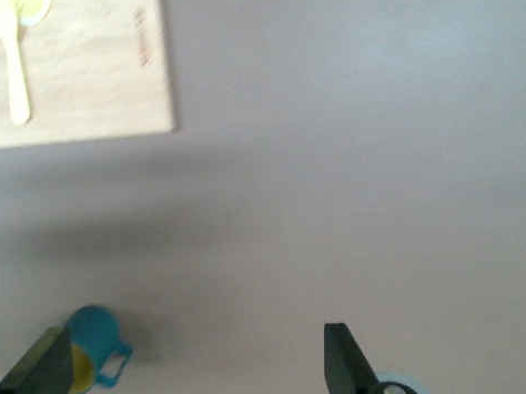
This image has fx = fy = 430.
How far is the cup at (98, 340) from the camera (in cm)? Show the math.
Physical span ≈ 10.9 cm
Edges: (97, 306), (101, 385)
Span in the image = sqrt((101 - 97)^2 + (385 - 306)^2) = 79 px
Depth = focal length * physical span / span in the image = 430 * 10.9 / 79 = 59.3 cm
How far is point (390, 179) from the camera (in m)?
0.550
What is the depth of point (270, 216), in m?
0.577
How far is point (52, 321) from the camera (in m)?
0.634
